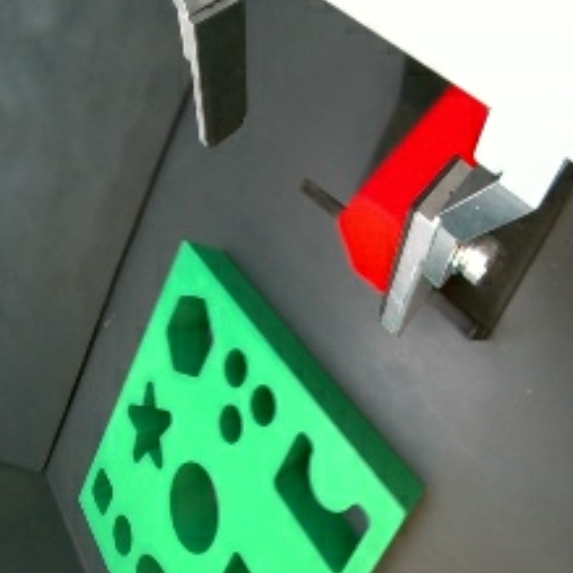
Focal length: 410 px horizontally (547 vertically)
range the surface at <69, 265> to the surface at <228, 66> - 363 mm.
the surface at <433, 260> depth value - 107 mm.
the surface at <166, 378> camera distance - 343 mm.
range to the surface at <228, 66> - 155 mm.
farther object (the surface at <566, 221> | the surface at <242, 521>) - The surface at <242, 521>.
the surface at <69, 265> distance to camera - 442 mm.
